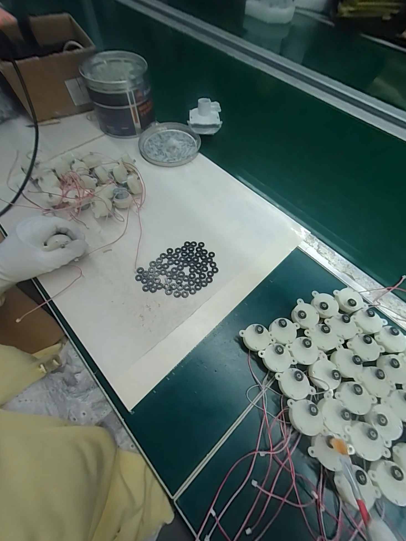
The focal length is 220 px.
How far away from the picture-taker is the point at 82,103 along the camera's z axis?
1.568 feet

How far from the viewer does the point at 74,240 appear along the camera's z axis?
31.2 centimetres

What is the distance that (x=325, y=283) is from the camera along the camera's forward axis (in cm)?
33.7

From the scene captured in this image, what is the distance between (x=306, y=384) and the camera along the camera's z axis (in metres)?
0.250

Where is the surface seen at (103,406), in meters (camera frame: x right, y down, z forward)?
(-0.140, 0.192, 0.307)

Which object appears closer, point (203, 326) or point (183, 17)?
point (203, 326)

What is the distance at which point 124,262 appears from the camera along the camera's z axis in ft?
1.118

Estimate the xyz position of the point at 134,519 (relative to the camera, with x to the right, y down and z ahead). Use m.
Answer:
(-0.096, 0.348, 0.304)

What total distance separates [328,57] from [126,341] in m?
1.326

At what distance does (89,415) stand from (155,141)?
50.8 cm

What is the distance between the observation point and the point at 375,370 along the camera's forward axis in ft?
0.842

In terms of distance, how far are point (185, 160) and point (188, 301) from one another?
0.995 ft

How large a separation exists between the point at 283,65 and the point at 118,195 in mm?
669

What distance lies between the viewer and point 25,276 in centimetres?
30.4

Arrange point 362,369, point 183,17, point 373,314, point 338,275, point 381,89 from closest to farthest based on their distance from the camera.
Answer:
1. point 362,369
2. point 373,314
3. point 338,275
4. point 183,17
5. point 381,89

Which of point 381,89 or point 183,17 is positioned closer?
point 183,17

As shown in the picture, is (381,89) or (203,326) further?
(381,89)

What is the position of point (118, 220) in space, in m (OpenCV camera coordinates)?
(-0.147, -0.087, 0.379)

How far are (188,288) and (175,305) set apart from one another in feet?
0.103

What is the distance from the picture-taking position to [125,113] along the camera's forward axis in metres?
0.437

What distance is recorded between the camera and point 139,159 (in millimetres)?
442

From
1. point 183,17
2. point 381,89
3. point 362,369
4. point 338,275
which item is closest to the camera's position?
point 362,369

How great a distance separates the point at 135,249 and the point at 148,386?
0.202 meters
